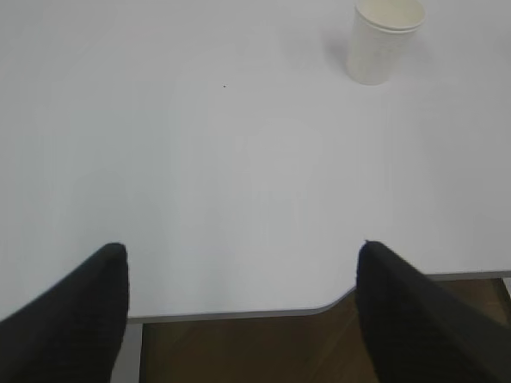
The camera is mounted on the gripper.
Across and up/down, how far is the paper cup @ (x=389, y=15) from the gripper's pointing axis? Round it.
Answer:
Shift 17 centimetres right and 6 centimetres up.
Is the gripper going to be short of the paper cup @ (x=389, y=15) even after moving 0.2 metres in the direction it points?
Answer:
yes
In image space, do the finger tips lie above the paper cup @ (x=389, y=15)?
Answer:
No.
